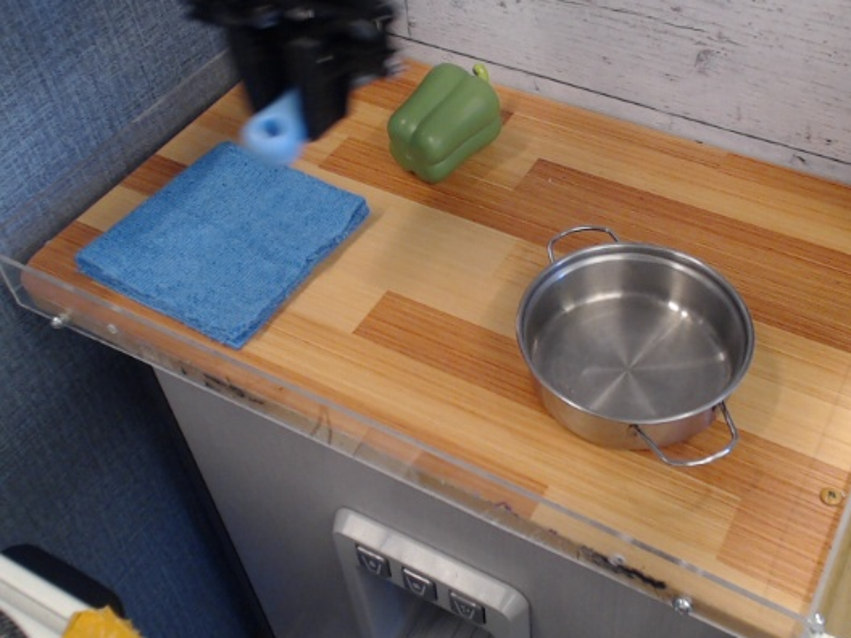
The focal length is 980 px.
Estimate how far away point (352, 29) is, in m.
0.397
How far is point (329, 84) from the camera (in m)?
0.395
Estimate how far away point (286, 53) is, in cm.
42.4
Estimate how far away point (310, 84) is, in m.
0.394
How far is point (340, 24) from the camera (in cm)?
38.8
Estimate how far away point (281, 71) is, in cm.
42.5
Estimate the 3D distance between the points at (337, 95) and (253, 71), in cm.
3.6
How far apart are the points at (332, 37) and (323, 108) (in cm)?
3.1
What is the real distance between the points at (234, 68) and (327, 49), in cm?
5.0
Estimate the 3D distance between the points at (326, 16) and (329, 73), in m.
0.022
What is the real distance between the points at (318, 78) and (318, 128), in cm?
2.7
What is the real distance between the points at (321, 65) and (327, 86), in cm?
1.1
